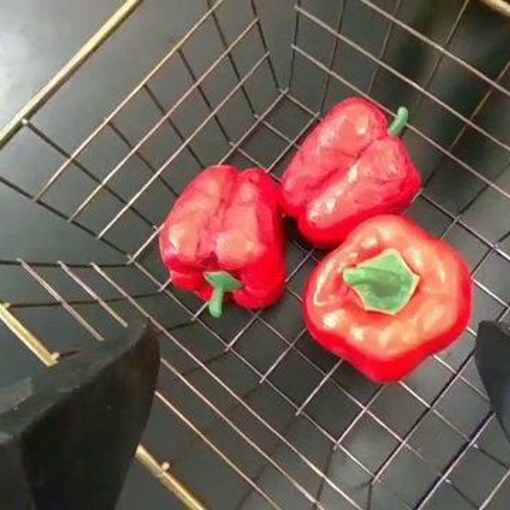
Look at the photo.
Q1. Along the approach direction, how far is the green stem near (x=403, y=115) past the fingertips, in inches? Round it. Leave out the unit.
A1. 7

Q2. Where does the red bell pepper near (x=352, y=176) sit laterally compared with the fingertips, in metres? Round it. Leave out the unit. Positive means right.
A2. +0.03

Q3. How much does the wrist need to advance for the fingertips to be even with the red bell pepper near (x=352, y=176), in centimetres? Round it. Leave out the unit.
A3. 14

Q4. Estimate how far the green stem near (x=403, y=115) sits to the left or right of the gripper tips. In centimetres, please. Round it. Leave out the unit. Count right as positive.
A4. +6

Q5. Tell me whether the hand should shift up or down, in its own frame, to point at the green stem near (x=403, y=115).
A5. up

